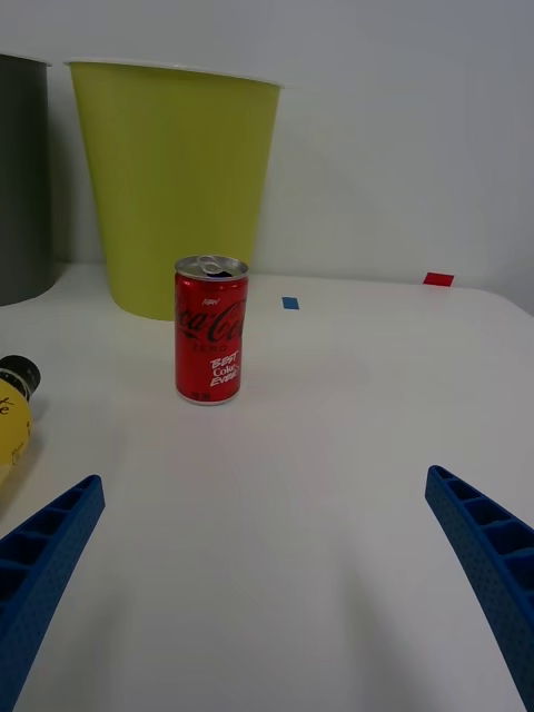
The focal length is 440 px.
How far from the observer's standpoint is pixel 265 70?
1.640ft

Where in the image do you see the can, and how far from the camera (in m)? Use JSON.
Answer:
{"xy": [209, 328], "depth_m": 0.303}

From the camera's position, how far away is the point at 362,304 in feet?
1.840

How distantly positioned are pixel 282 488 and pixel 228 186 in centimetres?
28.6

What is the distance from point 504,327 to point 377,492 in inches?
14.46

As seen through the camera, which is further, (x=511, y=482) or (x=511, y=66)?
(x=511, y=66)

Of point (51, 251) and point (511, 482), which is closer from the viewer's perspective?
point (511, 482)

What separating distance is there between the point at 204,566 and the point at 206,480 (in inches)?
2.38

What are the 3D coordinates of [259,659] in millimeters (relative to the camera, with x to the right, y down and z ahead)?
(-2, 129, 185)

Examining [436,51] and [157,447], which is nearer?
[157,447]

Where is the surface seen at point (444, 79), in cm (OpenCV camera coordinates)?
(21.4, -33.2, 51.6)

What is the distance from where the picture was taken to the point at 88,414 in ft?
1.039

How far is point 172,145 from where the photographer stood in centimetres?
37.0

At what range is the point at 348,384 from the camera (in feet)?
1.271

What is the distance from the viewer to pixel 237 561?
225 mm

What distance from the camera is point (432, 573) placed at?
0.229m

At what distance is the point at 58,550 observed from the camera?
114mm

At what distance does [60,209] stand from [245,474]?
0.460 meters
